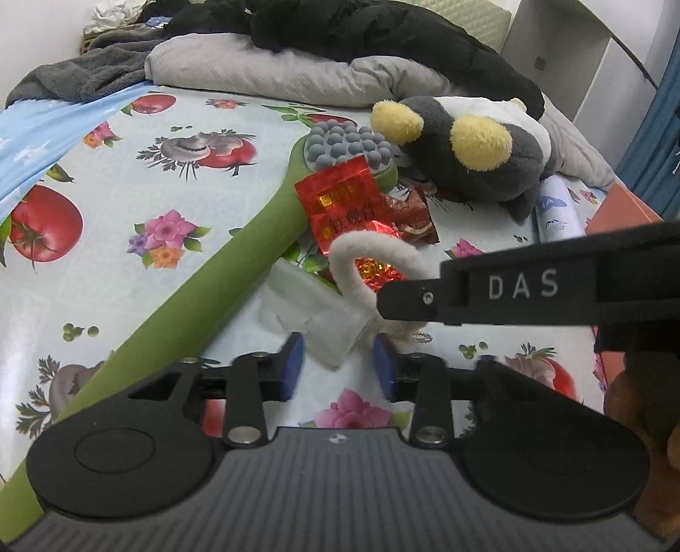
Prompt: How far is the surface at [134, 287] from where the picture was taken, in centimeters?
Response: Somewhere near 17.0 centimeters.

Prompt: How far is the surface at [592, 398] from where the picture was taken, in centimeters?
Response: Somewhere near 18.4 centimeters.

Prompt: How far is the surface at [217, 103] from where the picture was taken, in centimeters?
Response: Somewhere near 36.1 centimeters.

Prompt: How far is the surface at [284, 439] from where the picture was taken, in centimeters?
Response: Somewhere near 5.9 centimeters.

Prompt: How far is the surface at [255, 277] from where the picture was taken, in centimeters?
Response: Somewhere near 18.4 centimeters.

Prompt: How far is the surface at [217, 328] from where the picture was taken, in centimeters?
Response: Somewhere near 16.3 centimeters.

